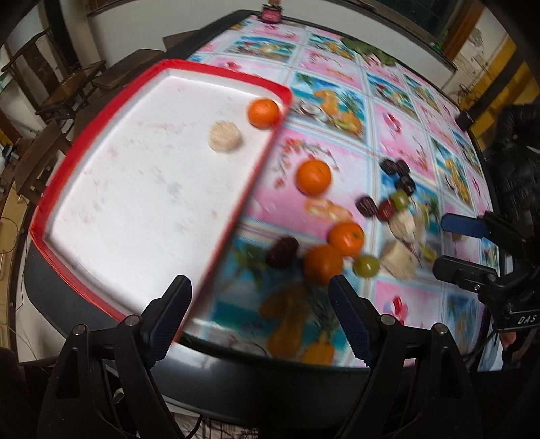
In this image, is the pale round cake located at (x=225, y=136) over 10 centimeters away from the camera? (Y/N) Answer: Y.
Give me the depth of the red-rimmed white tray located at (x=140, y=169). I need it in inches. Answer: 7.3 inches.
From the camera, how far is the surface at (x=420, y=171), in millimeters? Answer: 246 millimeters.
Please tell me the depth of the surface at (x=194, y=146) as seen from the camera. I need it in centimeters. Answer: 20.2 centimeters.
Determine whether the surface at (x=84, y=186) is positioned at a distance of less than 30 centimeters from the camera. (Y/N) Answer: Y.
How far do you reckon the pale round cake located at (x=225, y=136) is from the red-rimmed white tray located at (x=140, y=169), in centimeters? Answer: 9.4 centimeters.
